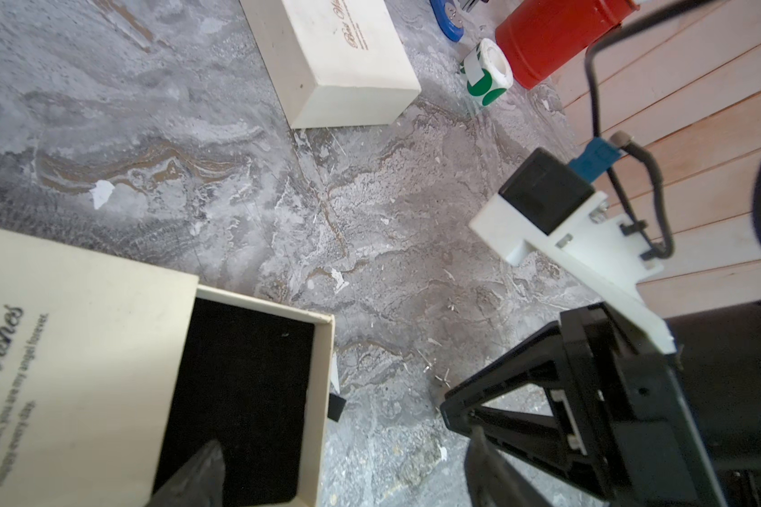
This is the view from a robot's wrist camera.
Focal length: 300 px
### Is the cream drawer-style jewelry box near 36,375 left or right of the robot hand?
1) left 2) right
1

